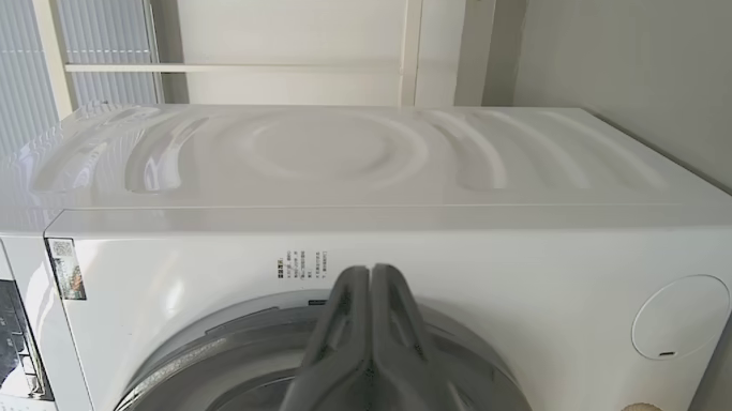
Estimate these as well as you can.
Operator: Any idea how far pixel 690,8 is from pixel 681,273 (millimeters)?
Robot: 331 millimeters
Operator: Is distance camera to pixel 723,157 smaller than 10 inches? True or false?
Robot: false
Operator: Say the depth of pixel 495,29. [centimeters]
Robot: 109.1 centimeters
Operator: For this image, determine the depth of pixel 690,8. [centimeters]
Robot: 62.0 centimeters
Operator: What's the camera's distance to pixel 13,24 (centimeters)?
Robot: 112.6 centimeters
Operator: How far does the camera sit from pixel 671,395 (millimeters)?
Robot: 581 millimeters
